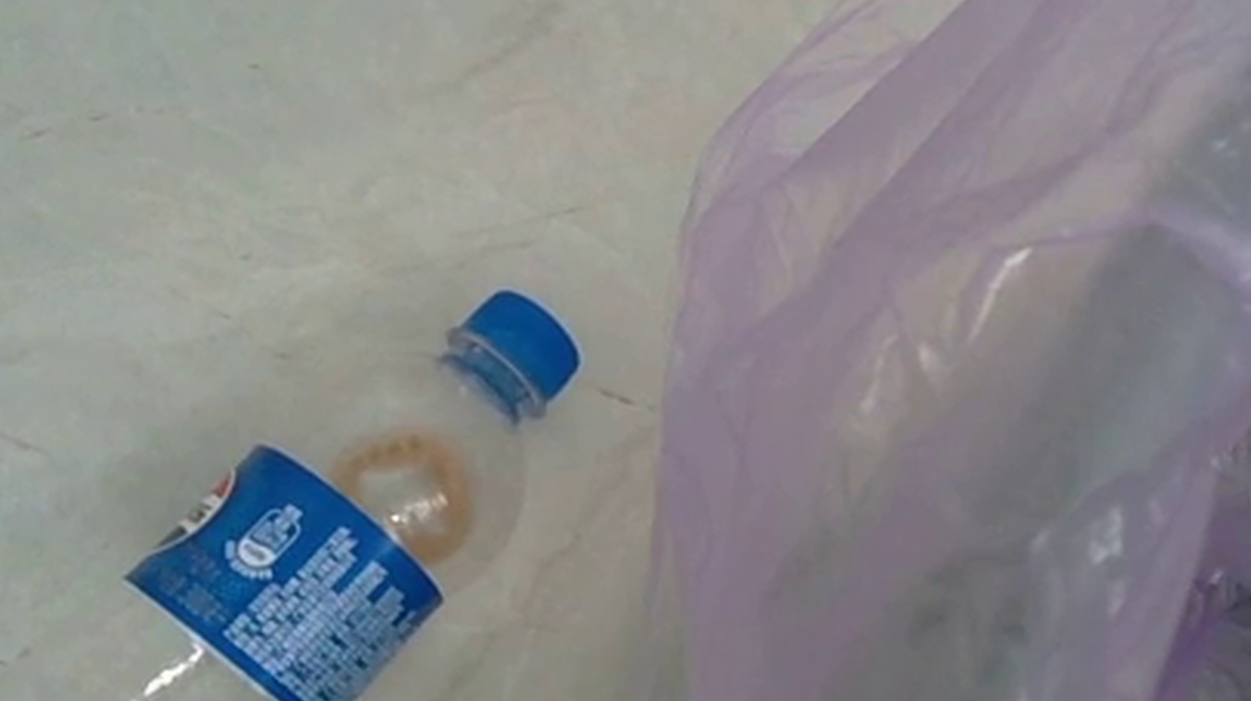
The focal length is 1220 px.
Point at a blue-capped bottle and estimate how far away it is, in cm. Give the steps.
Location: (183, 699)
Endpoints: (217, 485), (387, 663)
Size in pixels = √((387 − 217)² + (663 − 485)²) = 246 px
Actual size ≈ 5.5 cm
Distance from the camera = focal length × actual size / size in pixels = 1220 × 5.5 / 246 = 27.3 cm
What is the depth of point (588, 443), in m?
0.34
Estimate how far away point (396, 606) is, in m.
0.27
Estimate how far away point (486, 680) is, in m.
0.32
